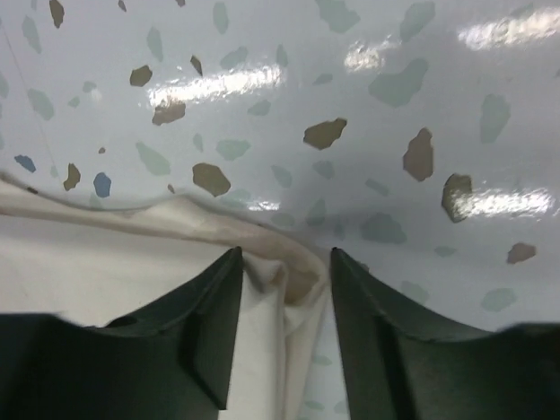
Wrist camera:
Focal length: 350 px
What's the extra depth of the surface at 164,152 beyond the surface at 486,153? Answer in centimeters. Digits only.
=> 4.8
Going by depth from the camera, is the surface at 6,121 the nearer one relative to the surface at 153,322?
=> no
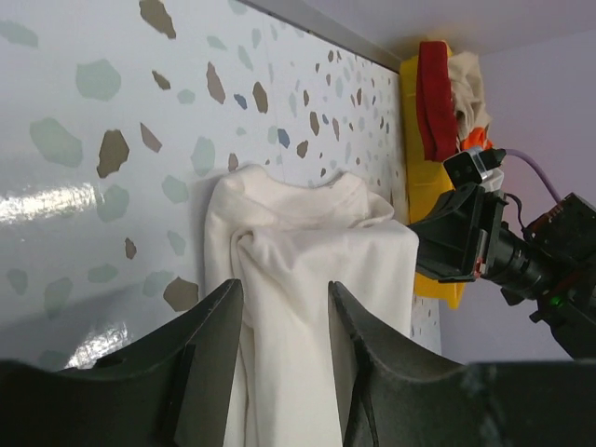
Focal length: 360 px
What's the extra depth of the surface at 460,329 beyond the surface at 37,136? Answer in centimeters. Digits only.
=> 65.5
Going by depth from the camera, is the surface at 513,292 the nearer one relative to the surface at 60,168?
=> no
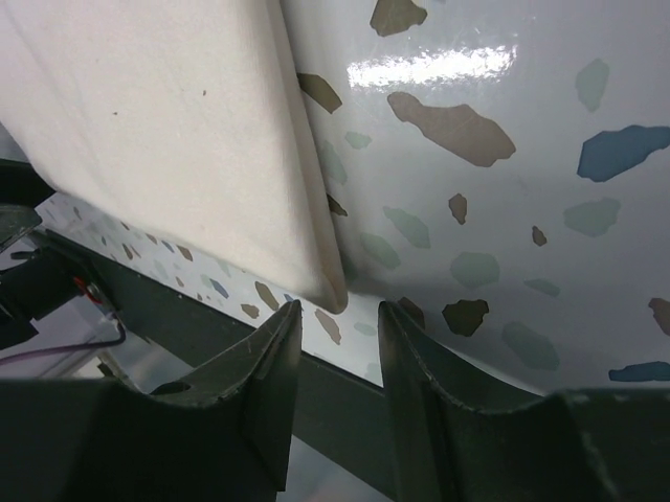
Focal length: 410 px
Going by depth from the camera, is the surface at 372,267 the nearer one relative to the surface at 358,155?
=> no
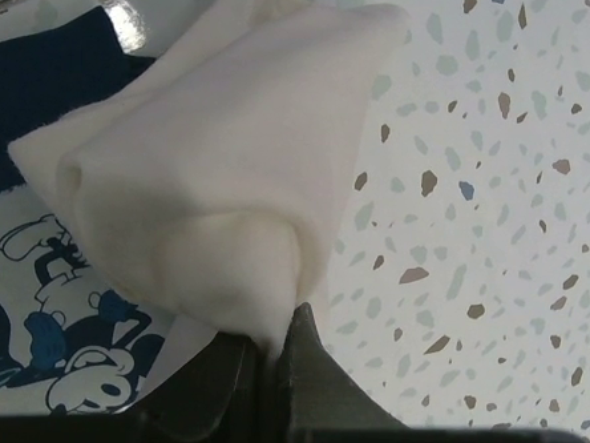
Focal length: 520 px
Going by depth from the camera, is the surface at 125,405 the nearer one relative to the surface at 388,281?
=> yes
